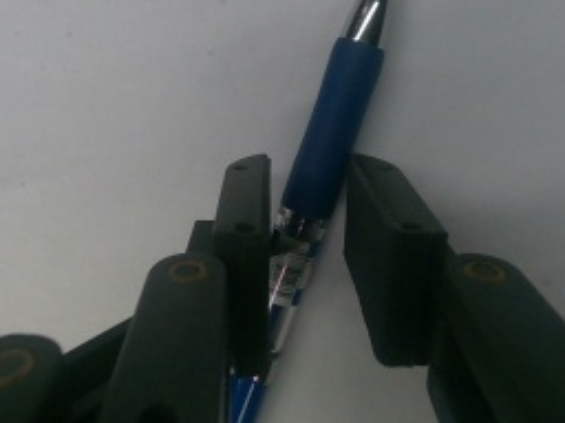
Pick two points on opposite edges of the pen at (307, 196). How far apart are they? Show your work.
Actual span: about 1.0 cm
Edge pixels: (284, 189), (334, 206)
Apparent span = sqrt((334 - 284)^2 + (206 - 189)^2) = 53 px
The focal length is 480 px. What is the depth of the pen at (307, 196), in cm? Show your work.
Depth = focal length * actual span / apparent span = 480 * 1.0 / 53 = 9.1 cm
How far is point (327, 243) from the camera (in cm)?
11.3
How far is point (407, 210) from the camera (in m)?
0.073
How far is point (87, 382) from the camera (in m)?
0.060
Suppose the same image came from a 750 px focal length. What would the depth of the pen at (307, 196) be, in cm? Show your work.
Depth = focal length * actual span / apparent span = 750 * 1.0 / 53 = 14.2 cm
